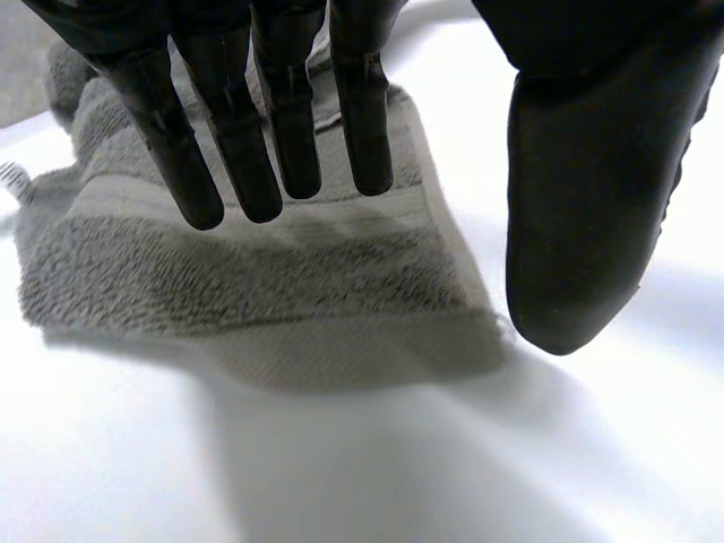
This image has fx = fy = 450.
the spot at pixel (637, 365) distance to camera = 5.9 inches
the spot at pixel (377, 508) z-depth = 5.2 inches
3D distance between the spot at pixel (637, 365) and the spot at pixel (147, 458) = 6.7 inches
the spot at pixel (352, 429) depth estimate = 5.8 inches
distance from camera to the spot at pixel (460, 401) = 5.8 inches
3D dist the spot at pixel (460, 401) to the spot at pixel (683, 417) = 2.7 inches
the spot at pixel (147, 458) range from camera = 5.9 inches
